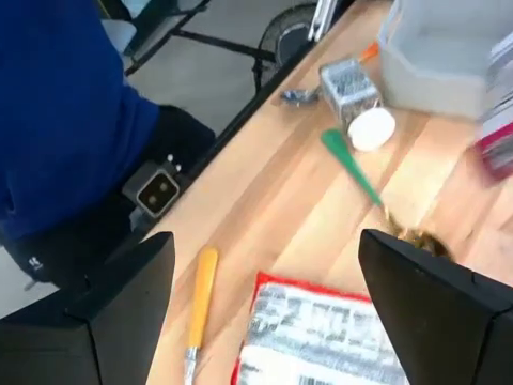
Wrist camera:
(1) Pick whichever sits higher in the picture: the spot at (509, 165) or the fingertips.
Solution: the spot at (509, 165)
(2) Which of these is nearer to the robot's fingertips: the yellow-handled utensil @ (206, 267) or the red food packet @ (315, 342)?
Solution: the red food packet
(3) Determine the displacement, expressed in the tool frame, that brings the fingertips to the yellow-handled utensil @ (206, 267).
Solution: left: 1.8 inches, down: 5.4 inches, forward: 7.8 inches
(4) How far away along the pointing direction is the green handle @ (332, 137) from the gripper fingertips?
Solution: 11.3 inches
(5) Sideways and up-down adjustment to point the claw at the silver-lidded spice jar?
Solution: right: 4.0 inches, up: 1.0 inches
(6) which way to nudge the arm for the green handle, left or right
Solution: right
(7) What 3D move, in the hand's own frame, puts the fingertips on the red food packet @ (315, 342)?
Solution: right: 1.7 inches, down: 5.6 inches, forward: 4.2 inches
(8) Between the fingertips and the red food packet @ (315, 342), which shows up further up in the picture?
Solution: the fingertips
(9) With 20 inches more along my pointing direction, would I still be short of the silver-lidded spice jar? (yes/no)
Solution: no
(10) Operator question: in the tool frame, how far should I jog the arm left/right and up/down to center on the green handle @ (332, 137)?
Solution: right: 3.6 inches, down: 1.0 inches
